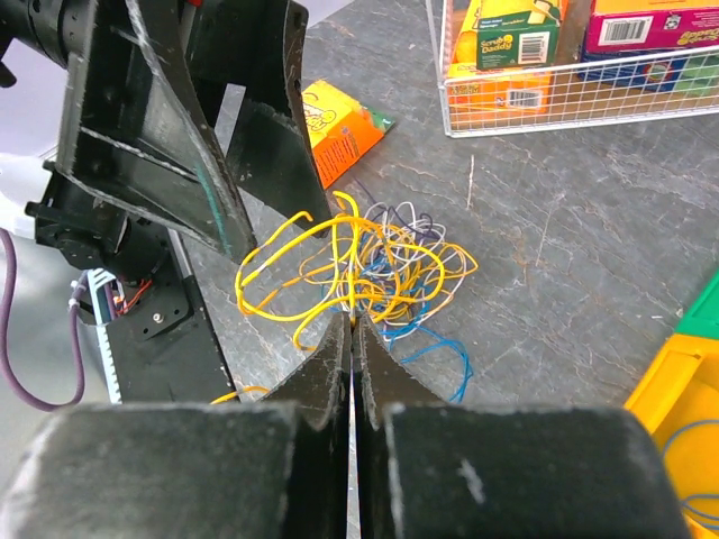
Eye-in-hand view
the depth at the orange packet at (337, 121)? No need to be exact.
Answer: Roughly 45 centimeters.
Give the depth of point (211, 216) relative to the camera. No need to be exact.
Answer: It's roughly 17 centimeters from the lens.
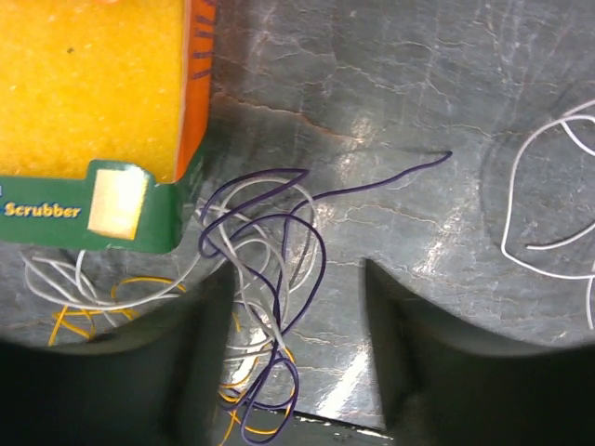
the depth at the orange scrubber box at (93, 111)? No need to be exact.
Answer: Roughly 9 centimeters.
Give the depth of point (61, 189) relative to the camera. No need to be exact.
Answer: It's roughly 10 centimeters from the lens.
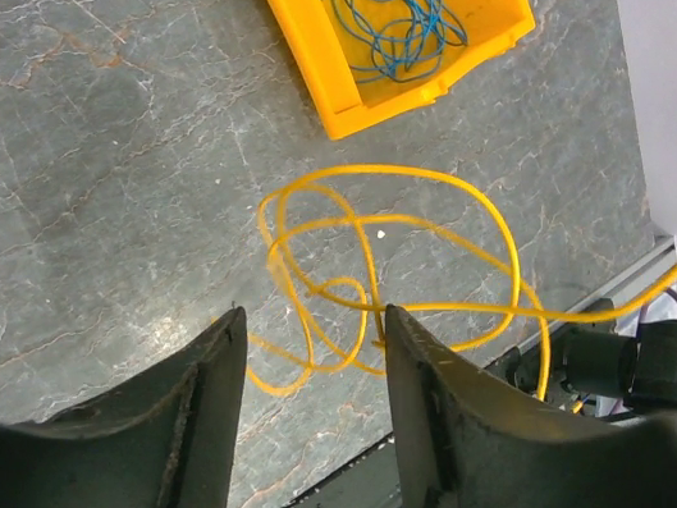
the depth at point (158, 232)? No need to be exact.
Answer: Roughly 29 centimeters.
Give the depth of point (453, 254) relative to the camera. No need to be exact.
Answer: It's roughly 44 centimeters from the lens.
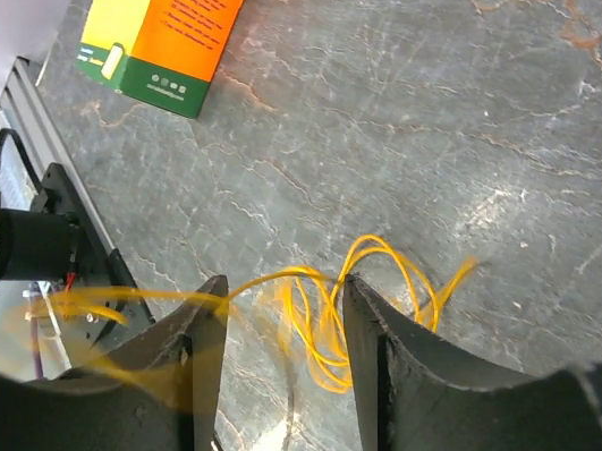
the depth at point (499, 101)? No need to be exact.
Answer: Roughly 20 centimeters.
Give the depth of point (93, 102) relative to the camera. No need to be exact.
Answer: It's roughly 43 centimeters from the lens.
